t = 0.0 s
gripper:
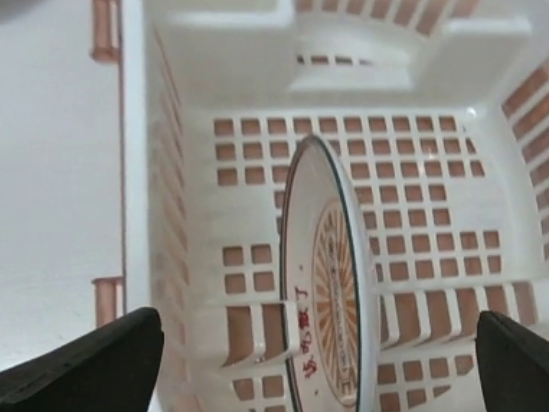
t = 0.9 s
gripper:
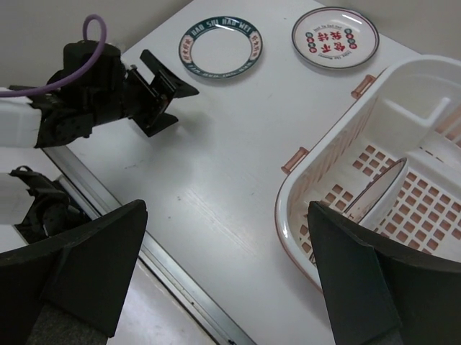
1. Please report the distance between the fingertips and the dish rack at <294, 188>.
9.9 in
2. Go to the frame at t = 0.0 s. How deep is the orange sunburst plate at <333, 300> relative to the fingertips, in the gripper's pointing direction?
4.6 in
